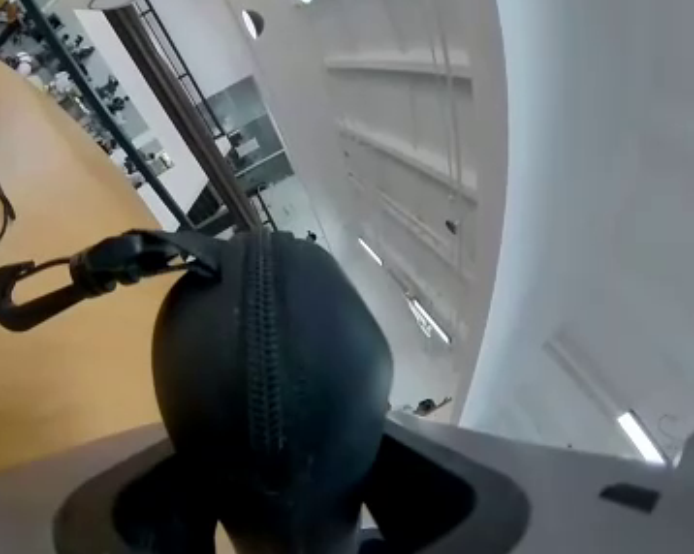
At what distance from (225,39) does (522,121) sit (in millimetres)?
5717

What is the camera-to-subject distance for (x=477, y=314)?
243.0 cm

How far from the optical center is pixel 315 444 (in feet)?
0.184

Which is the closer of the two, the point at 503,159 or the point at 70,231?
the point at 70,231

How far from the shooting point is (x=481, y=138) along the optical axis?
1426mm

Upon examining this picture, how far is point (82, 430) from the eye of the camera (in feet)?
0.706

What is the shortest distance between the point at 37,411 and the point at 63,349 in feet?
0.291

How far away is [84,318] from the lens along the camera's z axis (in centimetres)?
29.5

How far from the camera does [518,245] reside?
6.123ft

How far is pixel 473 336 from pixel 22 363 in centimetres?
293.9

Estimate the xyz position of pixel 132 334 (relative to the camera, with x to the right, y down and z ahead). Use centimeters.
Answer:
(-34.4, 9.7, 39.2)

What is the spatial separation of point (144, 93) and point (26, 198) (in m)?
5.701

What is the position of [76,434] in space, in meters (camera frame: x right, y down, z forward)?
(-0.275, 0.174, 0.205)

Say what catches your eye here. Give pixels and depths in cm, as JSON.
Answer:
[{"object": "black clip", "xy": [28, 293], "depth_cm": 21.2}, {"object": "case", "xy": [268, 401], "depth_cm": 5.2}]

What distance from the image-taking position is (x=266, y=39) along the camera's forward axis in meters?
4.297

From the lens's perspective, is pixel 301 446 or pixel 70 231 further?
pixel 70 231

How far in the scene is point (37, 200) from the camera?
0.885ft

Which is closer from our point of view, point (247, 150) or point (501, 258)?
point (501, 258)
